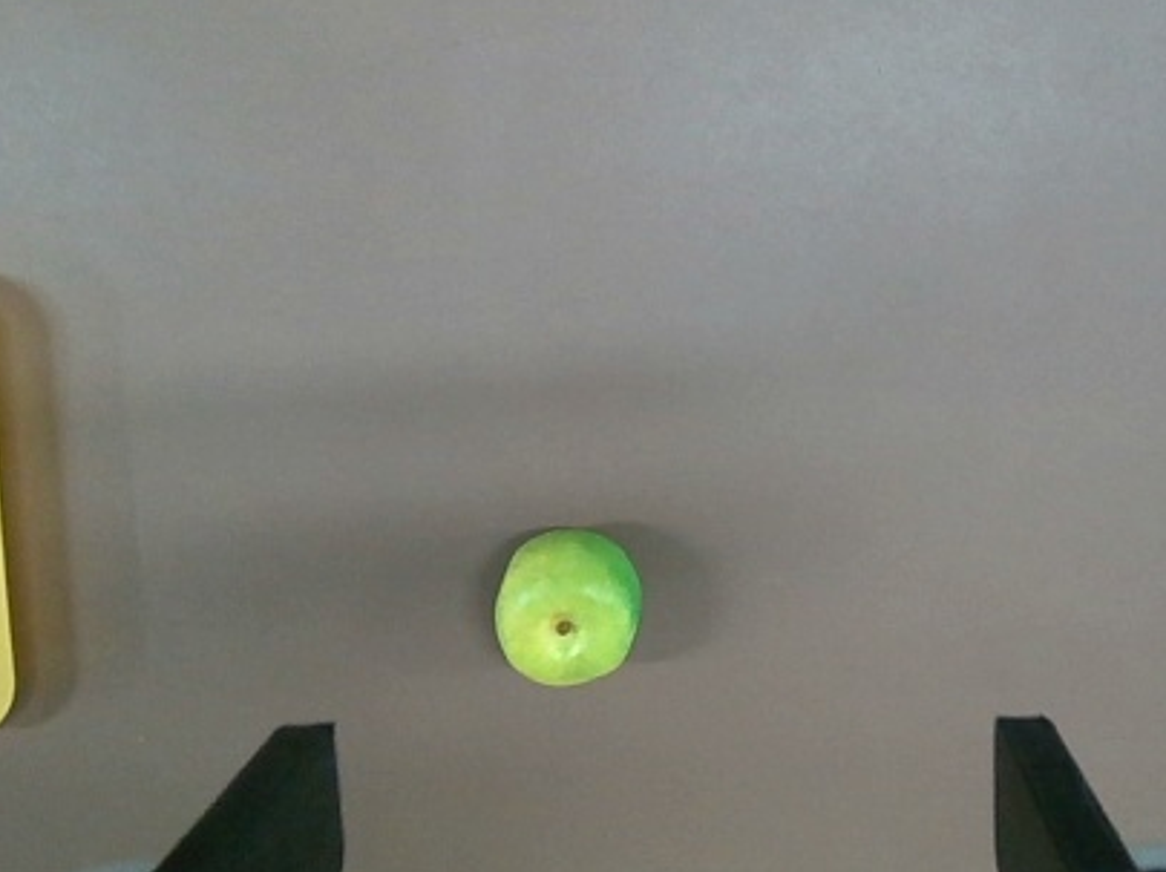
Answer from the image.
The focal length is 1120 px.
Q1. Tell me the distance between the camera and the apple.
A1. 57.5 centimetres

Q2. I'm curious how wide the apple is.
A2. 7.5 centimetres

